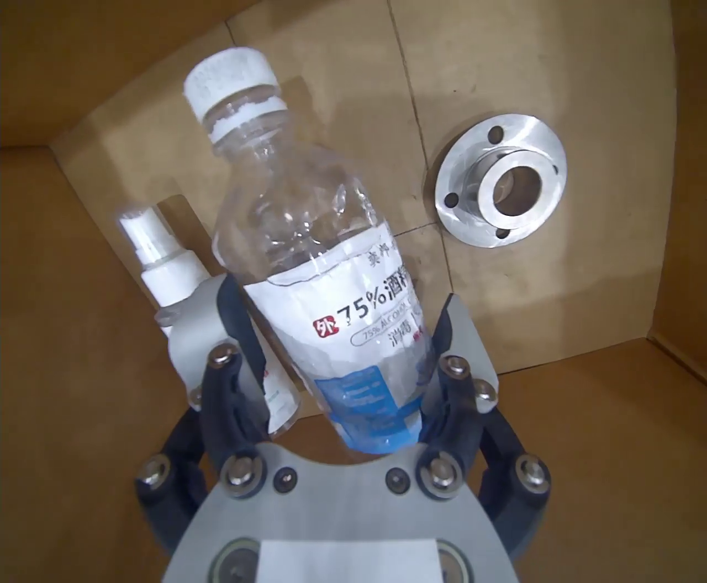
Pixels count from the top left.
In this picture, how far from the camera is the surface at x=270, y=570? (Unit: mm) 44 mm
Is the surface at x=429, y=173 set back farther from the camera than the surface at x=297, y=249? yes
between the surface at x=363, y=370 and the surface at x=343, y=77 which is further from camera the surface at x=343, y=77
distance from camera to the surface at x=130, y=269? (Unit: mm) 179 mm
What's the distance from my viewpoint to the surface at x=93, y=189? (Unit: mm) 154 mm
